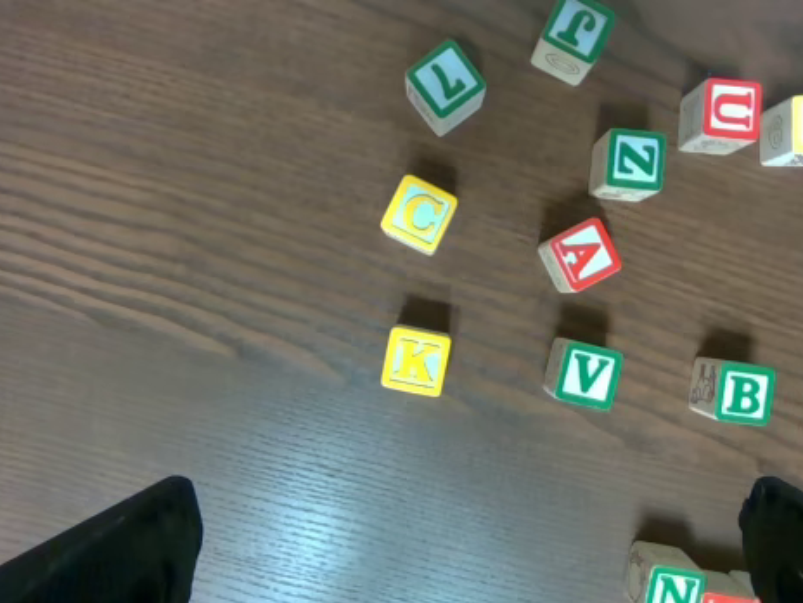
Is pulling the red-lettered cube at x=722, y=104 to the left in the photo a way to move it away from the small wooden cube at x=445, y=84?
no
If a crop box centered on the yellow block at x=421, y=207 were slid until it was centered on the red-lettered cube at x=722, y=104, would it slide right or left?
right
